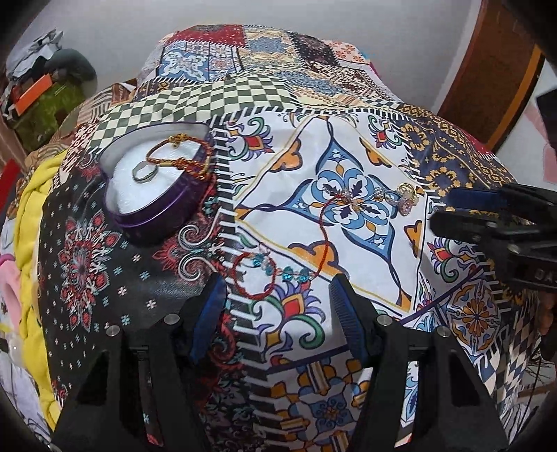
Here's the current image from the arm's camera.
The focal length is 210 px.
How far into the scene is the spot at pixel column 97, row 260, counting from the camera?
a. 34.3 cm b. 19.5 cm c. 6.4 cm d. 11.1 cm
d.
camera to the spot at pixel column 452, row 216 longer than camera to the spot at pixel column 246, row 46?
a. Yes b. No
b.
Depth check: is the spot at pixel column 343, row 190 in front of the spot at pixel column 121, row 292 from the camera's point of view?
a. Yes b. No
b.
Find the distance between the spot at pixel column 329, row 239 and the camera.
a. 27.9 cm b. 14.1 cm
b.
